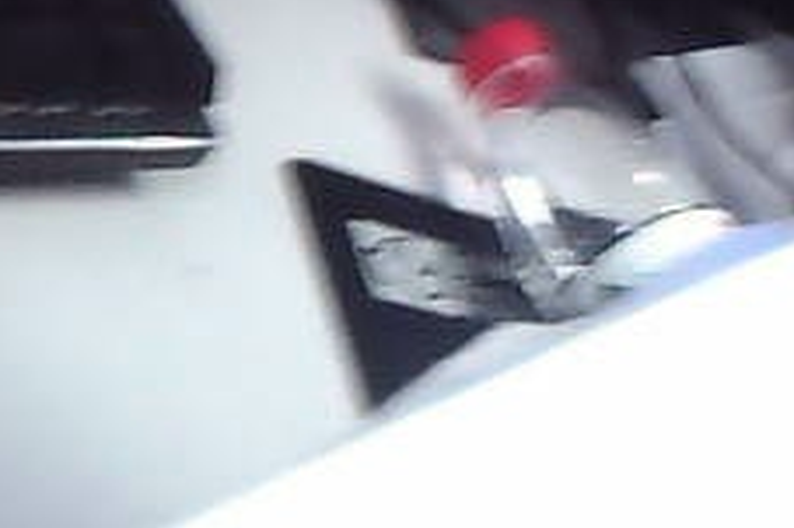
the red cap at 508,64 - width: 33mm
